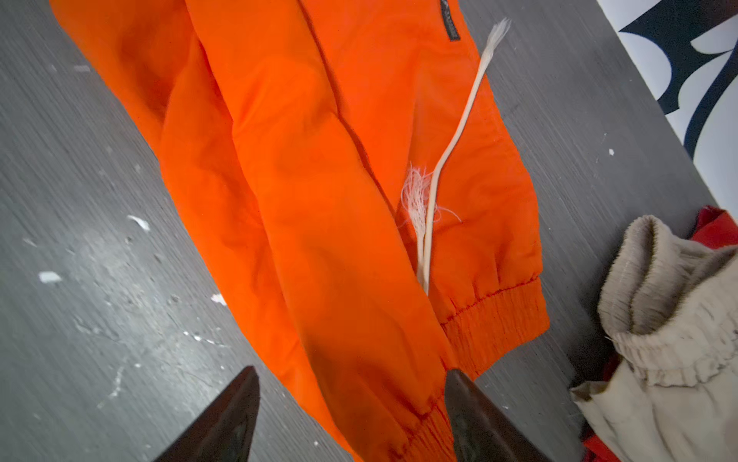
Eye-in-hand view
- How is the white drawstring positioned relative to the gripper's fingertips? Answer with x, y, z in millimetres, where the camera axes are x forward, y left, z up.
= (124, -72, 93)
